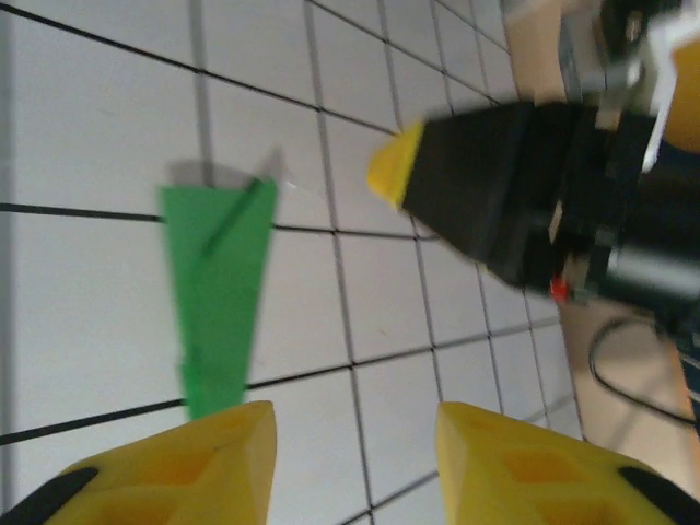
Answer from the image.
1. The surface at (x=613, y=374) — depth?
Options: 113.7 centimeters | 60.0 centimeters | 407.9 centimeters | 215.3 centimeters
60.0 centimeters
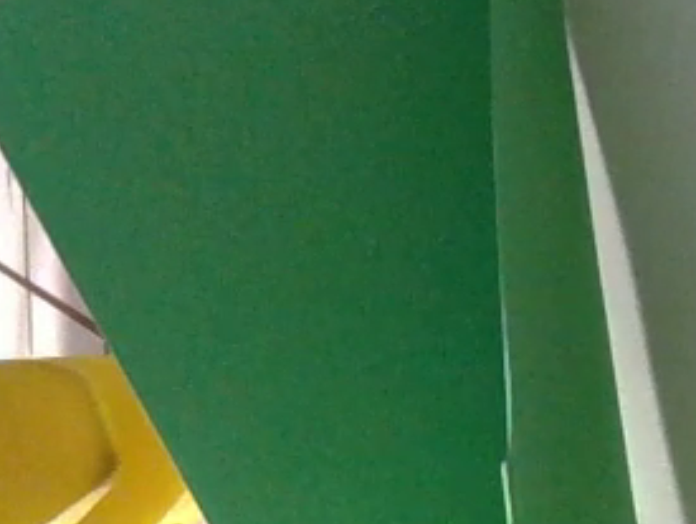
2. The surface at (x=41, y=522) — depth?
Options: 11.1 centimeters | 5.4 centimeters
11.1 centimeters
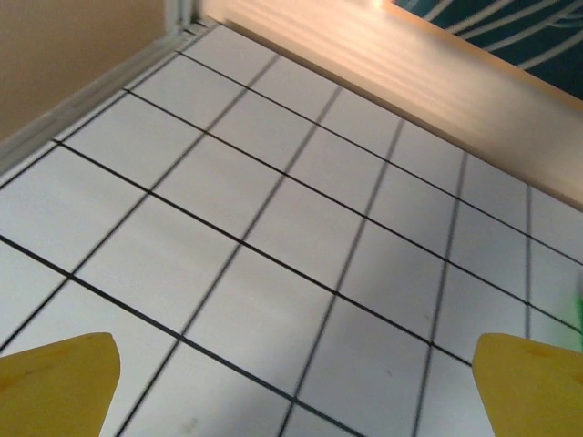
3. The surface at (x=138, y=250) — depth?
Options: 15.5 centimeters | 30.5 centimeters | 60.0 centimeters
30.5 centimeters
